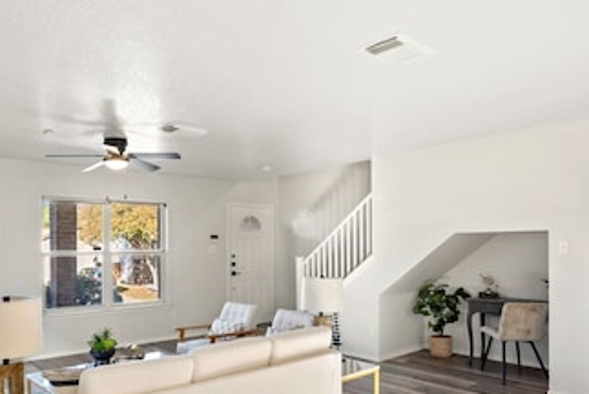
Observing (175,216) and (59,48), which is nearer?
(59,48)

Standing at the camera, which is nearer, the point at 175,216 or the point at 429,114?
the point at 429,114

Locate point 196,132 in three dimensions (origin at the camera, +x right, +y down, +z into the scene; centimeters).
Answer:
(-90, -56, 459)

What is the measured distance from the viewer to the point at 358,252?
670 cm

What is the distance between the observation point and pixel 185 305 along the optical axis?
7.33 m

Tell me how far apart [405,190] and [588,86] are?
2305 millimetres

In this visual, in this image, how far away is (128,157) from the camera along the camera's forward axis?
442 cm

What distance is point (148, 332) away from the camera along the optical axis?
687cm

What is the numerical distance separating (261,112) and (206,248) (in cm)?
391

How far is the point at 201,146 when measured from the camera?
216 inches

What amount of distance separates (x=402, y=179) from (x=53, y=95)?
3.80 meters

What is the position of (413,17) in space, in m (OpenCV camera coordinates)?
(0.55, -0.84, 2.64)

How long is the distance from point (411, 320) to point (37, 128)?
491cm

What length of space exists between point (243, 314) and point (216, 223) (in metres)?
2.64

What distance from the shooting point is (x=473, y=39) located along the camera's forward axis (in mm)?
2942

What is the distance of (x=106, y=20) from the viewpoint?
2.50 metres

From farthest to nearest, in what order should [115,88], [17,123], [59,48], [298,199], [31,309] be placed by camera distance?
[298,199], [17,123], [115,88], [59,48], [31,309]

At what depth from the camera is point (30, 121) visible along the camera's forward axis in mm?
4211

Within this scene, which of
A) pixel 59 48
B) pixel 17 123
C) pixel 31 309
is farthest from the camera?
pixel 17 123

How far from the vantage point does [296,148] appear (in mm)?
5683

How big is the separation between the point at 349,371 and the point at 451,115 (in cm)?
228

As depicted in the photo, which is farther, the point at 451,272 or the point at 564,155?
the point at 451,272

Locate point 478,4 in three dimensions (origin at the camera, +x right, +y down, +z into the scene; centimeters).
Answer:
(82, -85, 255)
